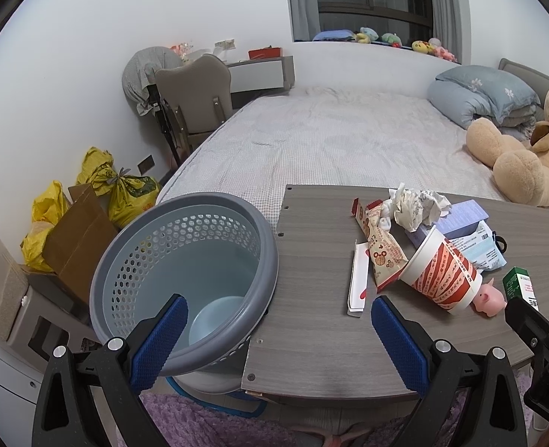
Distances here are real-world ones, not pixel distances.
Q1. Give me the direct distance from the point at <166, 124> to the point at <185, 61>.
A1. 17.9 inches

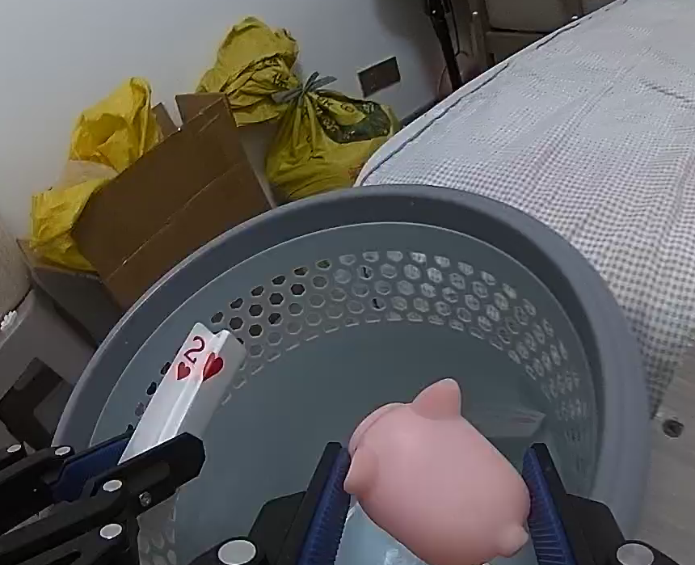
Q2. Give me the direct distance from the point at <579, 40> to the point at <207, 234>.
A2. 30.7 inches

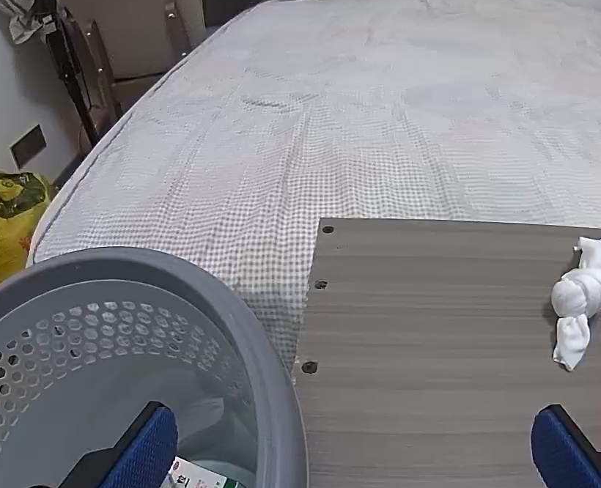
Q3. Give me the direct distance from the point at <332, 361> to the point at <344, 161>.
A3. 13.5 inches

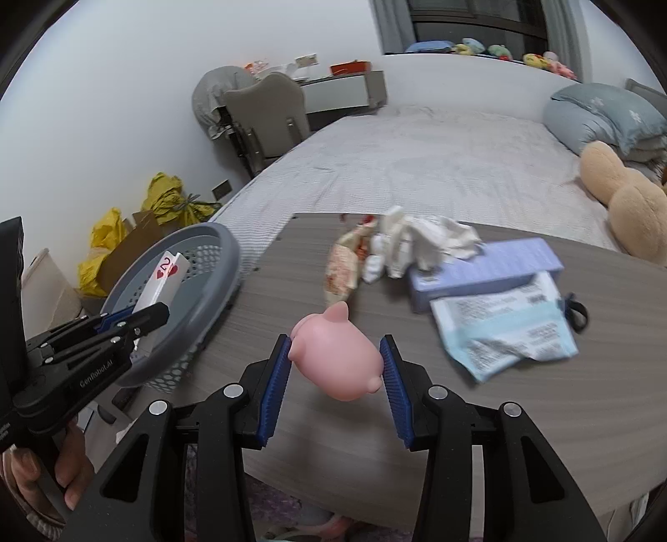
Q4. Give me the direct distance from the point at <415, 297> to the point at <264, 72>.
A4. 56.9 inches

